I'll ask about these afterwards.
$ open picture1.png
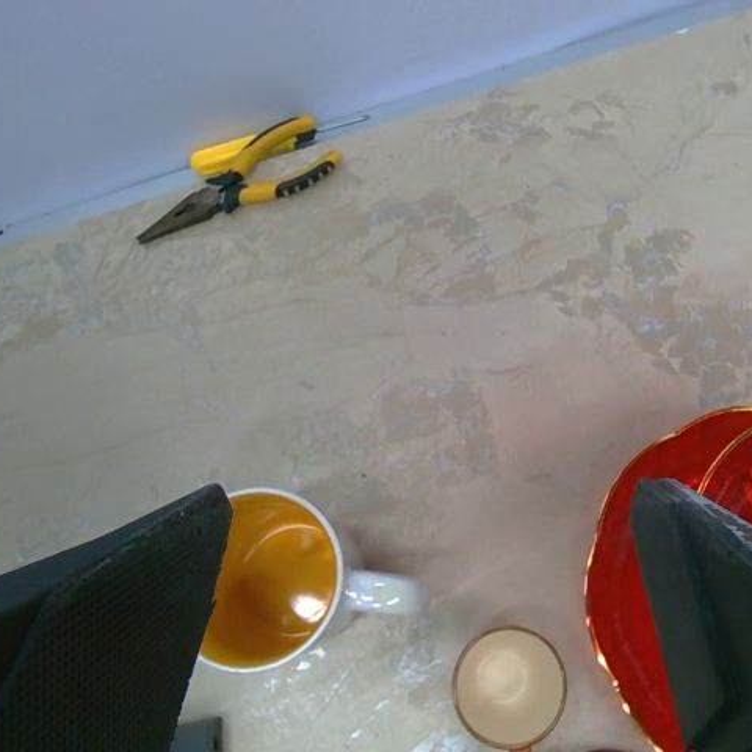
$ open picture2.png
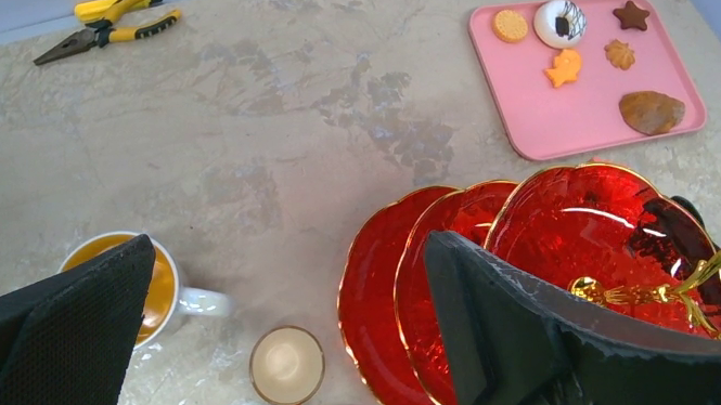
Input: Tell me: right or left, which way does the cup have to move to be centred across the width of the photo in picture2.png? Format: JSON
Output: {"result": "right"}
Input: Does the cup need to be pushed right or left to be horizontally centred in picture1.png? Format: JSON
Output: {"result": "left"}
